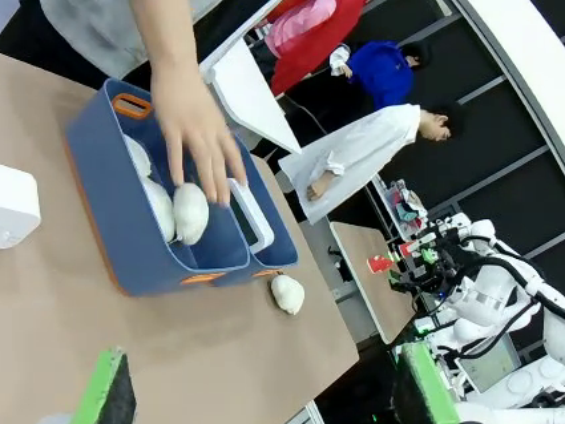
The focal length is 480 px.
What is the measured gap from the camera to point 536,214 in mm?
4010

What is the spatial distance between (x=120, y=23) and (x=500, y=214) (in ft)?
13.570

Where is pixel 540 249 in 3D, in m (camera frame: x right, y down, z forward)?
(2.371, 0.322, 3.984)

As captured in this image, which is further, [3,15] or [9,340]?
[3,15]

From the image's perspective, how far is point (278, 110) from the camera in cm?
197.7

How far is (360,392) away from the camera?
223.3 cm

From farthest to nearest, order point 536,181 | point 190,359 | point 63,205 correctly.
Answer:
1. point 536,181
2. point 190,359
3. point 63,205

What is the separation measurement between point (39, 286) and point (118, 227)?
125mm

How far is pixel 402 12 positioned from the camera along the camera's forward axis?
4.313m

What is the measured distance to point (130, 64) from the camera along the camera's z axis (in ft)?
2.621

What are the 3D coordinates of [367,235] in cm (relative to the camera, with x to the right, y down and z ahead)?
(47.6, 13.2, 266.1)

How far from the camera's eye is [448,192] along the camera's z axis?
4342 millimetres

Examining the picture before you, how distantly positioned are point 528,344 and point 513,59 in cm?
256.8

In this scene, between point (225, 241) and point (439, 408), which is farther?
point (225, 241)

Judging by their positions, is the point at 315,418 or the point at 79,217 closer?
the point at 79,217

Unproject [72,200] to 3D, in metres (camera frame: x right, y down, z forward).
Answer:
(-0.254, -0.016, 0.547)

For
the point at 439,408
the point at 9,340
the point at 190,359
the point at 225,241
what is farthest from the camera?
the point at 225,241

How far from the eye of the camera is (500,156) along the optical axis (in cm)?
413.7

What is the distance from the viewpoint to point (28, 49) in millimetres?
728

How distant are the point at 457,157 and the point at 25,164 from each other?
4.287 meters

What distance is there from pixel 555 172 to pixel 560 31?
1.303 metres

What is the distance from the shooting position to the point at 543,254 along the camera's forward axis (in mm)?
3977

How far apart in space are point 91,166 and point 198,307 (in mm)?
252
